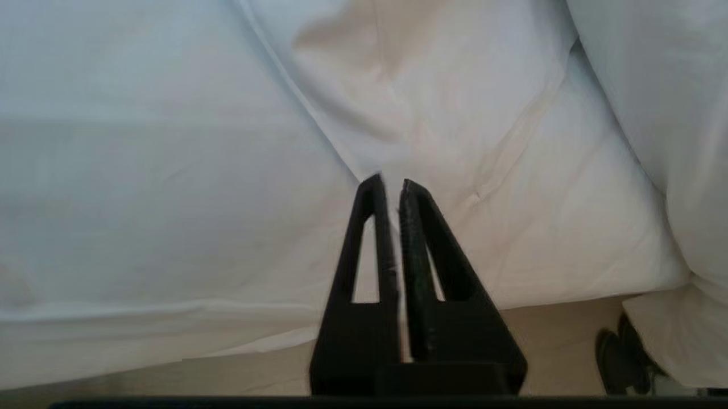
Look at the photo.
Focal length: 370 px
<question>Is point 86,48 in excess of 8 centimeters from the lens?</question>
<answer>Yes.</answer>
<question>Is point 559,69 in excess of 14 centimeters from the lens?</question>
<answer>Yes.</answer>
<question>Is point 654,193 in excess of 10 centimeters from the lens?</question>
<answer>Yes.</answer>
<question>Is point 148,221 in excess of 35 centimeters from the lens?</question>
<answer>No.</answer>
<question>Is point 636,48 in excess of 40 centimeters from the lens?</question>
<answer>No.</answer>
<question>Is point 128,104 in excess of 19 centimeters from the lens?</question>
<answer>No.</answer>
